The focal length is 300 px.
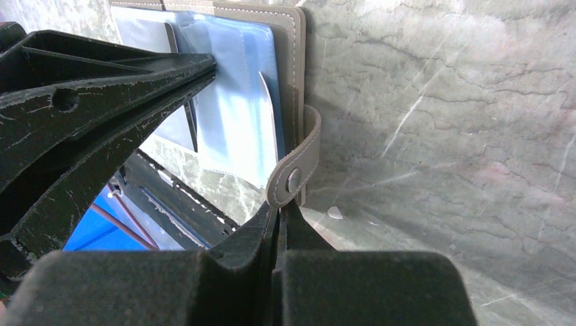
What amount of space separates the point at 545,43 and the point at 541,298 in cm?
9.0

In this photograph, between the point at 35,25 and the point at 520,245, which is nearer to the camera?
the point at 520,245

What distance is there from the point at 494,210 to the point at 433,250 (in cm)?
3.5

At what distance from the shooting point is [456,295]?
3.0cm

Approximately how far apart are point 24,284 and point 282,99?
12.4 centimetres

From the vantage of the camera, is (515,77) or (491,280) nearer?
(515,77)

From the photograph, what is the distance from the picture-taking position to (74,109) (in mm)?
105

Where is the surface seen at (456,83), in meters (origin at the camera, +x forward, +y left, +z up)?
(0.094, -0.052, 0.025)

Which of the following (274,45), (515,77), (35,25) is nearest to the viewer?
(515,77)

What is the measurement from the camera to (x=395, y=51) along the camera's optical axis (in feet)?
0.34

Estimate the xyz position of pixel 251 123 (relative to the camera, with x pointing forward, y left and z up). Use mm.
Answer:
(164, 23, 21)

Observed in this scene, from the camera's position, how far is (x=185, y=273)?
0.03 metres

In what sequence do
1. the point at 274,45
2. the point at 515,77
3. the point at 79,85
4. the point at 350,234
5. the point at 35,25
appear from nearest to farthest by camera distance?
the point at 515,77
the point at 79,85
the point at 274,45
the point at 350,234
the point at 35,25

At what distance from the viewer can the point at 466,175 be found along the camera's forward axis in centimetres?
10.5

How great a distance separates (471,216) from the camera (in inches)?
4.37

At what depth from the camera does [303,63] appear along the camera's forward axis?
0.13 m

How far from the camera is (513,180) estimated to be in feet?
0.31

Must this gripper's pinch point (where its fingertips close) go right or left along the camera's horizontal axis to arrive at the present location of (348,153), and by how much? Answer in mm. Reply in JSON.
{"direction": "right", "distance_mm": 31}

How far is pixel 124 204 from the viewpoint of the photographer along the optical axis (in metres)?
0.50

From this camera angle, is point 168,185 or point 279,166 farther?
point 168,185

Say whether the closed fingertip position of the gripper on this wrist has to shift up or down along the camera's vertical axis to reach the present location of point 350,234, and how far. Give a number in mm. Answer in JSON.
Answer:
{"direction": "down", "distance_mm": 21}

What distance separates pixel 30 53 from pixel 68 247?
536 millimetres

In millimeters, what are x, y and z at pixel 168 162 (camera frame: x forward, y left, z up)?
(293, 124, -1)

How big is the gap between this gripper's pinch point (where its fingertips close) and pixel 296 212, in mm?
37

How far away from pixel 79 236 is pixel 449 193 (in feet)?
2.10

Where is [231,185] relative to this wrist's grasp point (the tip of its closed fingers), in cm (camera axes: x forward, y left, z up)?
(7.7, 4.1, 0.0)

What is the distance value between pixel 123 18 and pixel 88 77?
0.315ft
